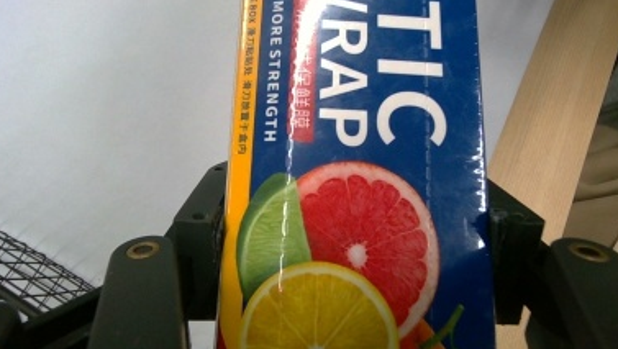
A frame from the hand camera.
Check whether the camera can see a plastic wrap box. Reply YES or NO. YES
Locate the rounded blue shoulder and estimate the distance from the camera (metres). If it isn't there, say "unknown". unknown
